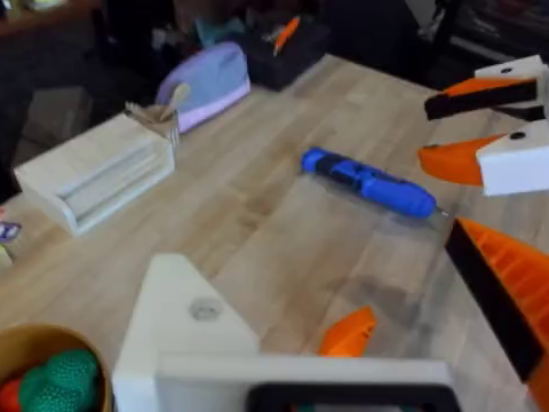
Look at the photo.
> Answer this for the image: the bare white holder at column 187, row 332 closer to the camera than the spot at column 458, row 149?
Yes
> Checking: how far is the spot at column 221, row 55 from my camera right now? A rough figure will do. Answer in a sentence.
The range from the camera to the spot at column 221, row 55 is 728 millimetres.
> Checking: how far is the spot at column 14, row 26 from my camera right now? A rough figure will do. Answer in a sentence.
The spot at column 14, row 26 appears at a camera distance of 1185 millimetres.
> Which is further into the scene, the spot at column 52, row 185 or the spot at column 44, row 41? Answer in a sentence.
Of the spot at column 52, row 185 and the spot at column 44, row 41, the more remote from the camera is the spot at column 44, row 41.
